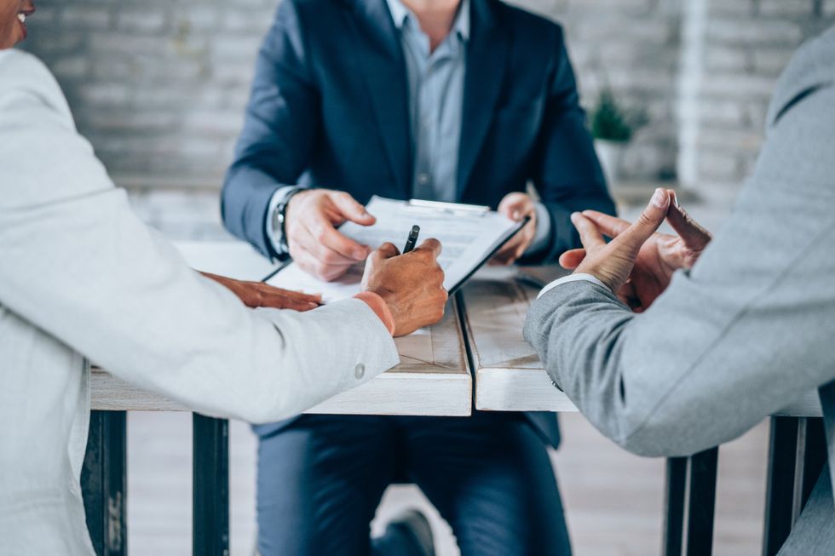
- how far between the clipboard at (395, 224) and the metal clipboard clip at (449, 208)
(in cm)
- Estimated: 8cm.
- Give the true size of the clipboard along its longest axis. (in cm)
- It's about 31cm long.
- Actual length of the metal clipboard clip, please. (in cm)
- About 10cm, I think.
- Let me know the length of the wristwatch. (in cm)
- It comes to about 8cm.
